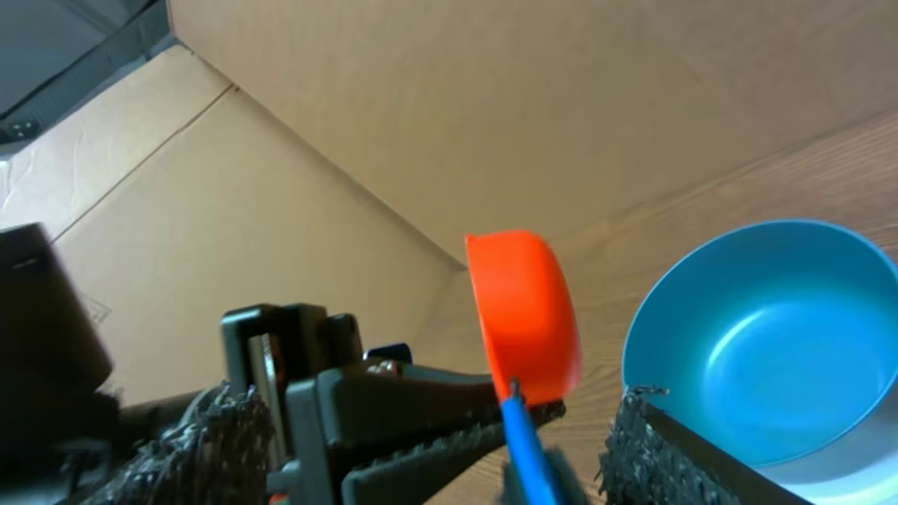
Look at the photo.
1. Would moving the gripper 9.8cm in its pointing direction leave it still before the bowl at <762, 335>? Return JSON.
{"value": true}
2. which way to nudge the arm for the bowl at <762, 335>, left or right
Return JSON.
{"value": "right"}
